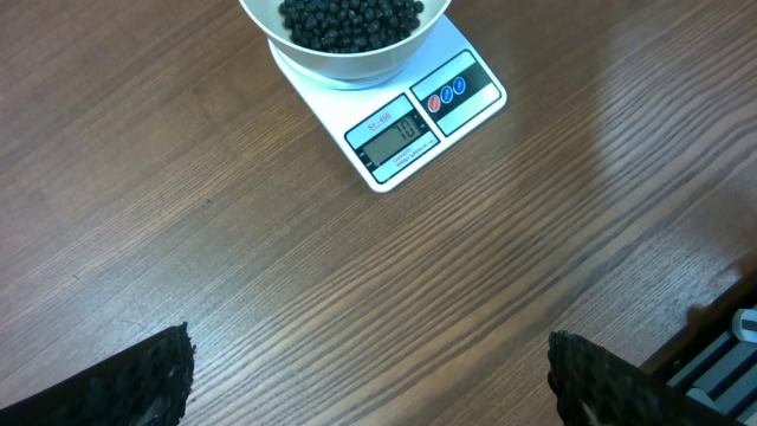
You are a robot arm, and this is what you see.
Please give the three-axis offset from the jaws to the bowl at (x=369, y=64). Report lengths in inches. Left: 0.3 inches, up: 1.9 inches, forward: 8.7 inches.
how far do my fingers have to go to hit the scale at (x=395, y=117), each way
Report lengths in inches. Right: 0.5 inches, up: 0.0 inches, forward: 10.5 inches.
